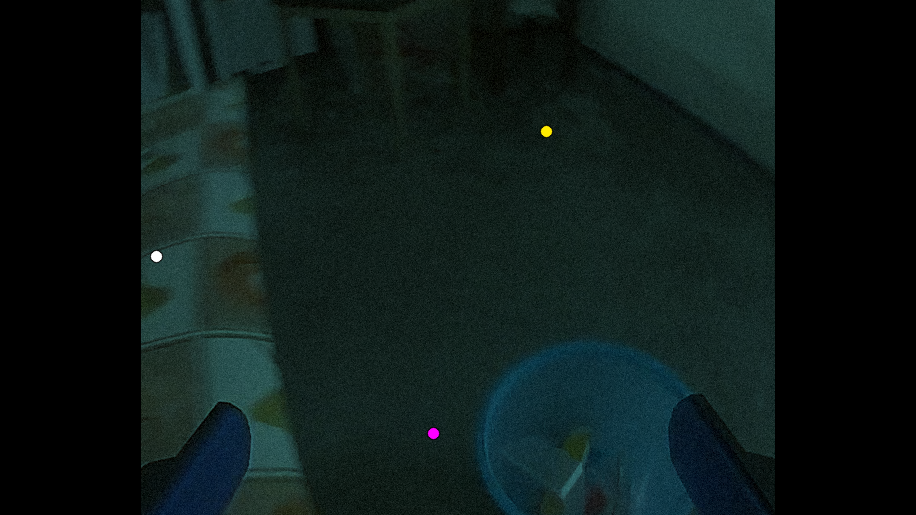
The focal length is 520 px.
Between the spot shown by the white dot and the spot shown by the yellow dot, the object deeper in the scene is the spot shown by the yellow dot.
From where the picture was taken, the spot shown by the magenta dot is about 75 centimeters away.
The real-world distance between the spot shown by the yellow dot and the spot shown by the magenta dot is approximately 92 centimeters.
